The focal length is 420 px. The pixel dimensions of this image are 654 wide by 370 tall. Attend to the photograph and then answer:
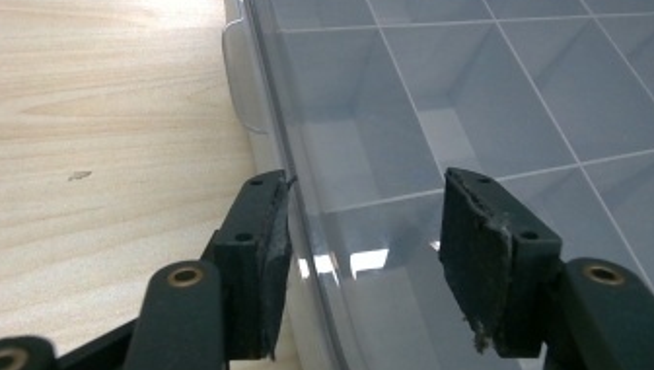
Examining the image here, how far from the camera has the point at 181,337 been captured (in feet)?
0.186

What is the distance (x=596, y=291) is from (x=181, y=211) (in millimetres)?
163

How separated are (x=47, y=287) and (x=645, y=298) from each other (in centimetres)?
18.7

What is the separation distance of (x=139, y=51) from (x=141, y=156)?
0.210 ft

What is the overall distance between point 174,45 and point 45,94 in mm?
66

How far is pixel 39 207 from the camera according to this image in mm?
177

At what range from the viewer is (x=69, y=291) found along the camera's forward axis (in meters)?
0.165

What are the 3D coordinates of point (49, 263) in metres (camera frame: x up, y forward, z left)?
(-0.031, 0.168, 0.110)

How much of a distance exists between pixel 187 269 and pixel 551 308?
61 millimetres

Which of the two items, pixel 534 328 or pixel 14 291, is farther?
pixel 14 291

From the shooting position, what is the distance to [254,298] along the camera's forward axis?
7.4 cm

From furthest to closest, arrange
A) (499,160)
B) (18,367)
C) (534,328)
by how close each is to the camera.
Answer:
(499,160), (534,328), (18,367)

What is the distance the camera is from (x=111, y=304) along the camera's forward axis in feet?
0.544

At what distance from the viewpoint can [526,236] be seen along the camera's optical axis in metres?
0.074

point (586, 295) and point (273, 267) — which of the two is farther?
point (273, 267)

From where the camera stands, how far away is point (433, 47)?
22.0 centimetres

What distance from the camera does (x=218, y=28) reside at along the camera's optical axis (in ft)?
0.784

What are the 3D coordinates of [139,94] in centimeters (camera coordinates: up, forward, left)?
(4.5, 21.0, 9.3)

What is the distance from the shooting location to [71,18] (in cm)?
22.2

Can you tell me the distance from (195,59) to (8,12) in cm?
9.6

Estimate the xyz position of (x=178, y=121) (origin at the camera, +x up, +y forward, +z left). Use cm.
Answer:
(3.1, 20.7, 7.3)

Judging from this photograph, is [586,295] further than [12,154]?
No

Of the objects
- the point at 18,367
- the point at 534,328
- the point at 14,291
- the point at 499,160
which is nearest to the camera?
the point at 18,367
